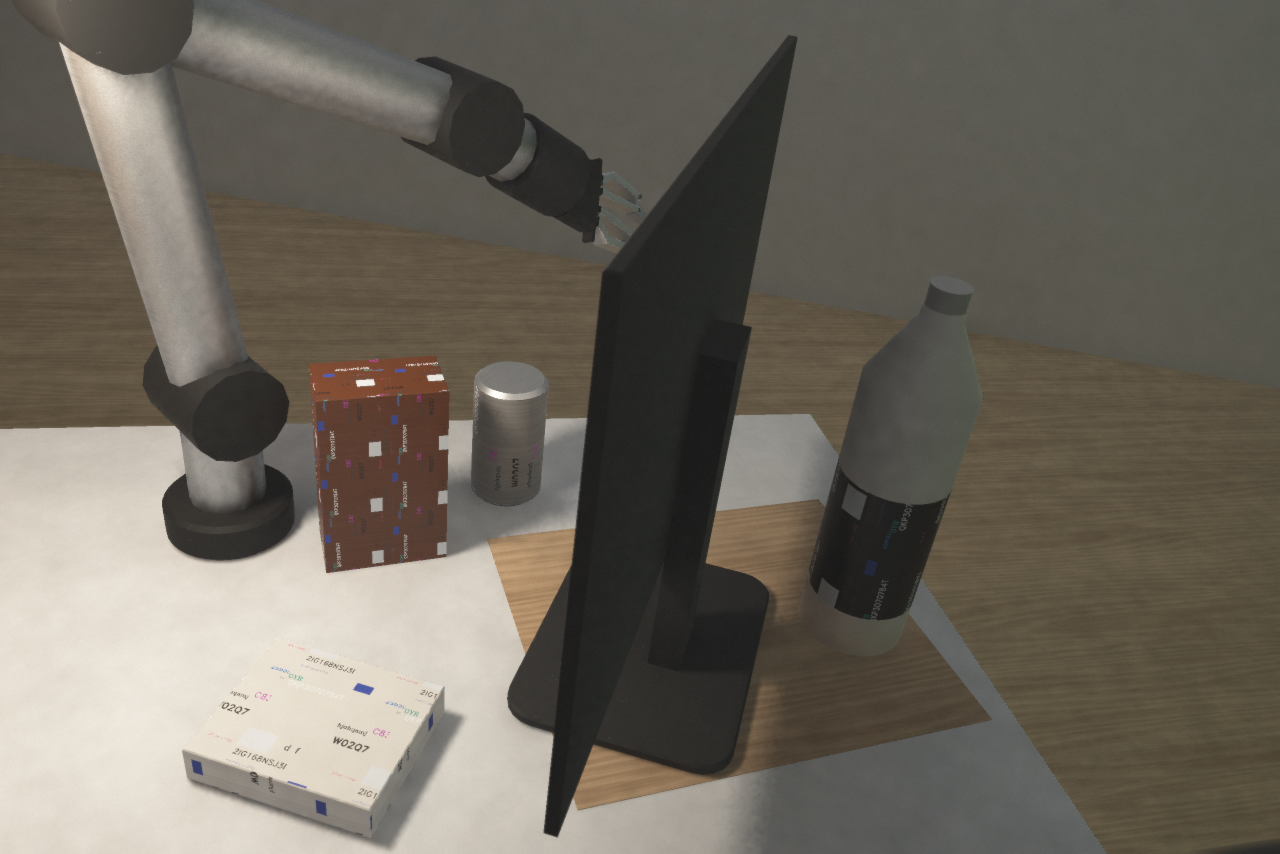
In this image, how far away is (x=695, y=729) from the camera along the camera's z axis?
28.40 inches

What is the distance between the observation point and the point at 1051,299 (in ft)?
10.65

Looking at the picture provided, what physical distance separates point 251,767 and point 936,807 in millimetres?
460

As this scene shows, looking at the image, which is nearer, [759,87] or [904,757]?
[759,87]

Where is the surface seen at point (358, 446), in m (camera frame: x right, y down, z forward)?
(-0.217, 0.015, 0.774)

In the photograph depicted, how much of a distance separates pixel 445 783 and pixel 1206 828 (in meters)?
1.58

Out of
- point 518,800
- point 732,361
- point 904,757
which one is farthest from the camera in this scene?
point 904,757

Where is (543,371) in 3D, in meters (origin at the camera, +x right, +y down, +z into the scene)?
(-0.268, -0.154, 2.786)

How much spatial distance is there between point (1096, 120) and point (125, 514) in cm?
291.8

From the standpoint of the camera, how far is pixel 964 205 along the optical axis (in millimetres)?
3146

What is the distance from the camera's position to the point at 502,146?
845 millimetres

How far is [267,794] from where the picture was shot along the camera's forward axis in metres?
0.64

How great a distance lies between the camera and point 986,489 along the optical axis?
2.54 m

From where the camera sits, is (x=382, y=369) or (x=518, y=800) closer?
(x=518, y=800)

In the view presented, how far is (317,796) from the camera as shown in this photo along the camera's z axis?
62.2 cm

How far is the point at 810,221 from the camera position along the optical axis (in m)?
3.26

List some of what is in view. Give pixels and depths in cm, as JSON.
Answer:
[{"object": "box", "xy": [380, 460], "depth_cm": 78.8}, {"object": "monitor", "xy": [662, 480], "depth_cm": 60.9}]

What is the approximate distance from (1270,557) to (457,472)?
7.424ft
